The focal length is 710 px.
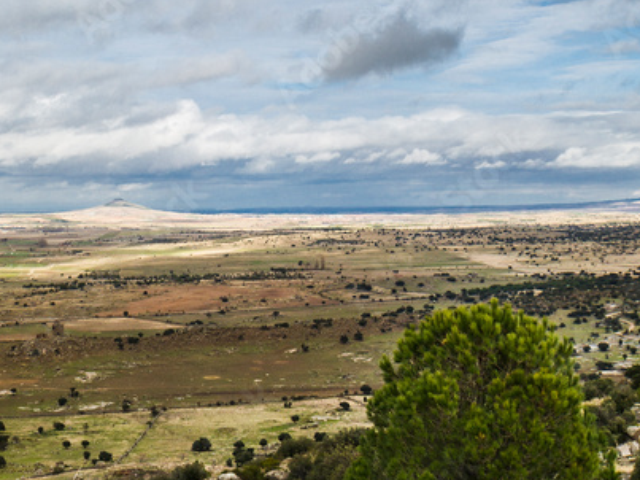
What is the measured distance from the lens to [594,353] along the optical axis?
7079 centimetres

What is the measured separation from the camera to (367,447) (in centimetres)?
1691

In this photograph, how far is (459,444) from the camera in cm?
1497

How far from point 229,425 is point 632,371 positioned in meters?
35.2

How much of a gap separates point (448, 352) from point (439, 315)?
41.6 inches

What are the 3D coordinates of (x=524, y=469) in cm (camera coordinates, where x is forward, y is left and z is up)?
(1456, -406, -469)

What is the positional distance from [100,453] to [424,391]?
49.6 m

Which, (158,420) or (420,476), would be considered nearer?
(420,476)

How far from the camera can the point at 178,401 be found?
76.6 metres

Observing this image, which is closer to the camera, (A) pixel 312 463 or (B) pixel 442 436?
(B) pixel 442 436

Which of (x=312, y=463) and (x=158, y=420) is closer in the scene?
(x=312, y=463)

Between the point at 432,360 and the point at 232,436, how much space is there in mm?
50122

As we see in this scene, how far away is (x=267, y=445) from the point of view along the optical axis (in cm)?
5837

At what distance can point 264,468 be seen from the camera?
148 feet

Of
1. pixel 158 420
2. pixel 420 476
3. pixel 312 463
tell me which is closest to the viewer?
pixel 420 476

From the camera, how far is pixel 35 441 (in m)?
62.6

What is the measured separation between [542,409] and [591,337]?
69.8m

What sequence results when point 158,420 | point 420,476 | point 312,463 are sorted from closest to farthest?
point 420,476, point 312,463, point 158,420

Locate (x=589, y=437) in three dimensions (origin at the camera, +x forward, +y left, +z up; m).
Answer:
(15.35, -5.60, -4.23)

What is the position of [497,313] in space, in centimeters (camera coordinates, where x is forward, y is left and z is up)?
(1655, -396, -176)

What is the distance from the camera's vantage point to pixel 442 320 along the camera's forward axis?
16.5 metres

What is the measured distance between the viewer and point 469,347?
1591cm

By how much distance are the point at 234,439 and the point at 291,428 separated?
5.16 meters
